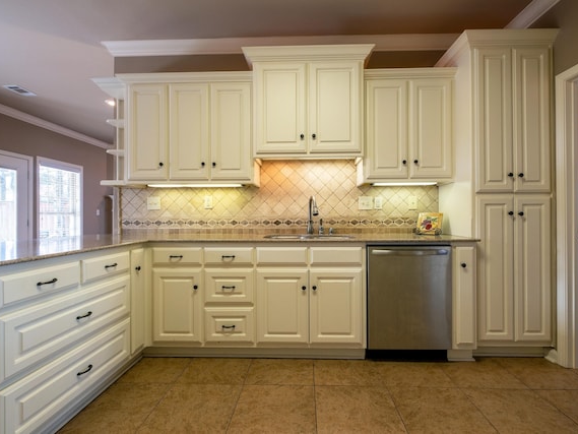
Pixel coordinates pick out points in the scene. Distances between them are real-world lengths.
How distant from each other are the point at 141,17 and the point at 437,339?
10.7 feet

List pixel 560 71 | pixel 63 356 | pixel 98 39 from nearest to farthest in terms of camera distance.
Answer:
pixel 63 356, pixel 560 71, pixel 98 39

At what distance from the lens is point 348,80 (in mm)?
2413

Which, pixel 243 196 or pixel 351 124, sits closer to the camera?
pixel 351 124

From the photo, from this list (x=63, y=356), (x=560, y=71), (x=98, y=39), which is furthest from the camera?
(x=98, y=39)

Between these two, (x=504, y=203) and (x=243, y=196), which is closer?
(x=504, y=203)

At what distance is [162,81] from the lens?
255 cm

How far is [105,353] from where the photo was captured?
1.83m

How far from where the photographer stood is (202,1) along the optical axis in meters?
2.29

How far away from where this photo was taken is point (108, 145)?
273 inches

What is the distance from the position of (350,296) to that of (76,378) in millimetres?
1637

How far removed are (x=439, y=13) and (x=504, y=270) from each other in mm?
2004

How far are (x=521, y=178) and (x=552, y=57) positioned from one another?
0.88m

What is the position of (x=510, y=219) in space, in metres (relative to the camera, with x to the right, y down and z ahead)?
(1.57, 0.01, 2.17)

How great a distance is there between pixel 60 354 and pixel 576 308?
3.04 m

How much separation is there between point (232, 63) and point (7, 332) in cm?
252

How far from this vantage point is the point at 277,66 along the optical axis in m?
2.44

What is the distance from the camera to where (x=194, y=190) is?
2.89 meters

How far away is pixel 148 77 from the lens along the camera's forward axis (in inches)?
100

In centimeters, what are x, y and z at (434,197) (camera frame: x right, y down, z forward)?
(129, -17, 274)

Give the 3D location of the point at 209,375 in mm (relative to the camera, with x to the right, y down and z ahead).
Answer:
(-512, 1028, 2045)

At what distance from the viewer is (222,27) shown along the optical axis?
8.54 feet

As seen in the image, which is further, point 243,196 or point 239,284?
point 243,196
